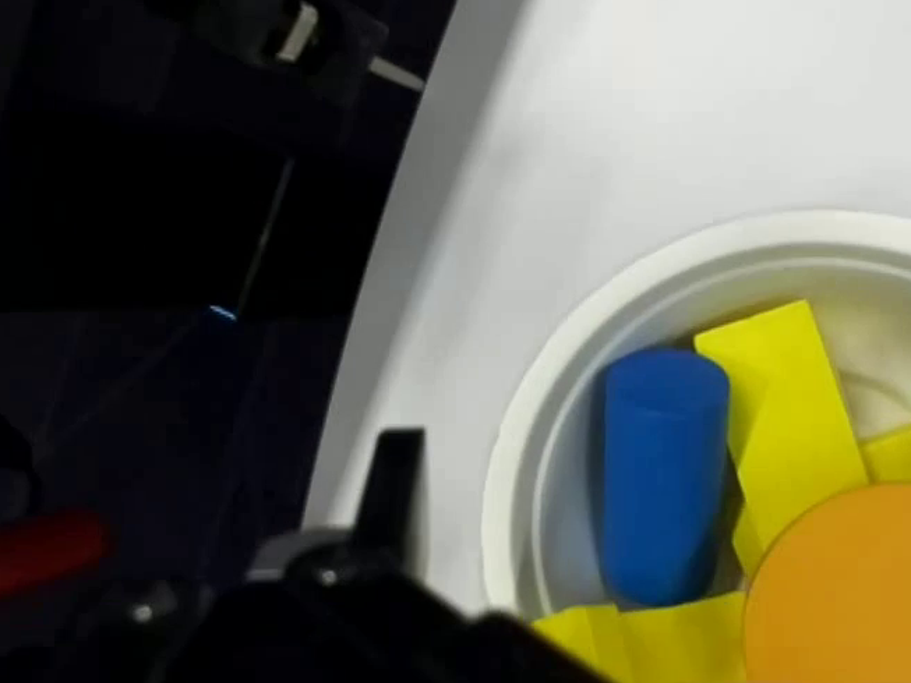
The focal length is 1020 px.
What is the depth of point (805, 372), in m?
0.25
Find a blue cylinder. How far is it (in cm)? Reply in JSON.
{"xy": [663, 480], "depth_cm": 24.3}
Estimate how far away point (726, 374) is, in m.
0.25
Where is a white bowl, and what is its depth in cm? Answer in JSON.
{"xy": [821, 230], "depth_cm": 22.7}
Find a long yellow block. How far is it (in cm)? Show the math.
Location: (800, 407)
Edge pixels: (732, 456), (850, 417)
Size in pixels = √((850 − 732)² + (456 − 417)²) = 124 px
Actual size ≈ 2.9 cm
Distance from the camera = focal length × actual size / size in pixels = 1020 × 2.9 / 124 = 23.9 cm
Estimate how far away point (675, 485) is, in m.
0.24
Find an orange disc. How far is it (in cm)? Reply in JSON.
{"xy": [900, 584], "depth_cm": 22.2}
